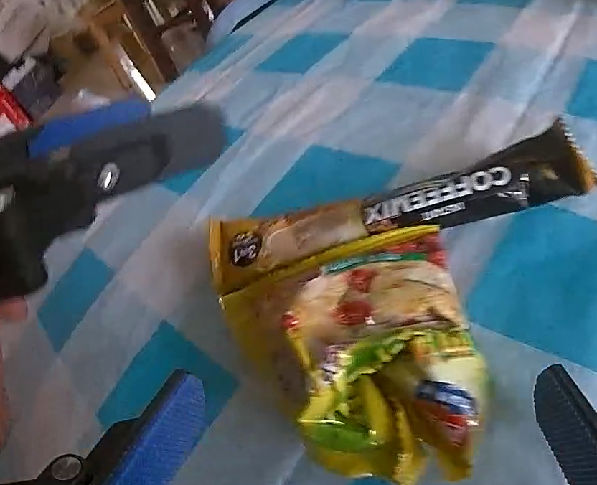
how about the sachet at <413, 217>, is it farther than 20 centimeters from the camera no
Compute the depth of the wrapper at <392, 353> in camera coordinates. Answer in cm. 10.5 centimeters
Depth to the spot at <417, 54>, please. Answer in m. 0.244 meters
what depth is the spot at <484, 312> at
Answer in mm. 132 millimeters
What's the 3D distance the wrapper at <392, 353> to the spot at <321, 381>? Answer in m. 0.019 meters
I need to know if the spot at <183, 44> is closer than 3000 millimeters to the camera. yes
